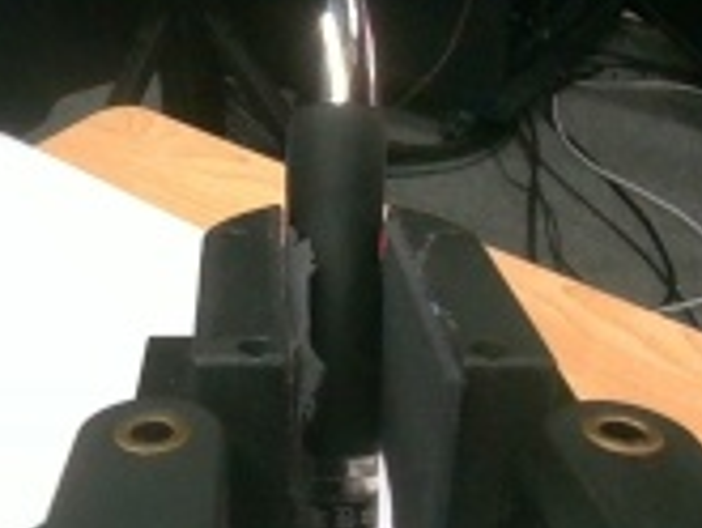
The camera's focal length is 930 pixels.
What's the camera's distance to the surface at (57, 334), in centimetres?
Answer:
39.1 centimetres.
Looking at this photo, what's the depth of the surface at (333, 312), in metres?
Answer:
0.092 metres.
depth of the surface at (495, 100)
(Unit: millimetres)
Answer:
1661 millimetres.
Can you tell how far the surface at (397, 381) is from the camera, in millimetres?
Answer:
89 millimetres.
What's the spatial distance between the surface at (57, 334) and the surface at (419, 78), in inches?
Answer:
48.0 inches.
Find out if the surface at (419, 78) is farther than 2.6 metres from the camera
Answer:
No.
